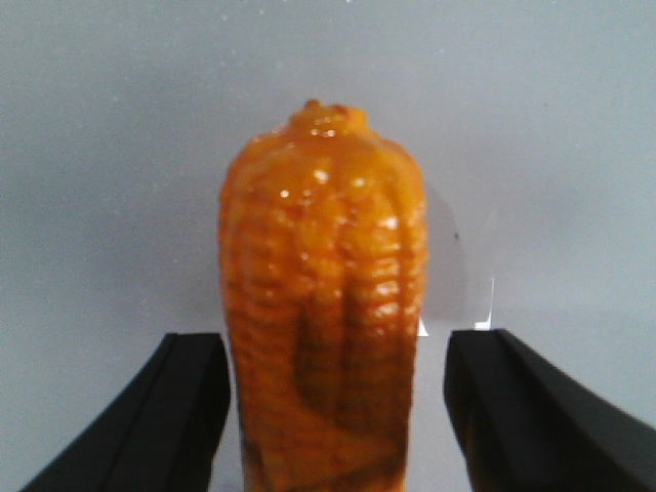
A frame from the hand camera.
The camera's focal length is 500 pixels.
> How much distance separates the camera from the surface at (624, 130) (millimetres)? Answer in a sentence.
The surface at (624, 130) lies at roughly 124 mm from the camera.
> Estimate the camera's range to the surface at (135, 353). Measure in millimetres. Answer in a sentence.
In this image, the depth of the surface at (135, 353) is roughly 145 mm.
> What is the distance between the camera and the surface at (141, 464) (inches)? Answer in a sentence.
The surface at (141, 464) appears at a camera distance of 2.9 in.
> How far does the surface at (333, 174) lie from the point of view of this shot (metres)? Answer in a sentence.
Measured from the camera, the surface at (333, 174) is 0.086 m away.
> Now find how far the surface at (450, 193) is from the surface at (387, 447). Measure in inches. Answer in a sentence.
The distance separating the surface at (387, 447) and the surface at (450, 193) is roughly 2.5 in.
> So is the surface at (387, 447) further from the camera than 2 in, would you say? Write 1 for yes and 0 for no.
1
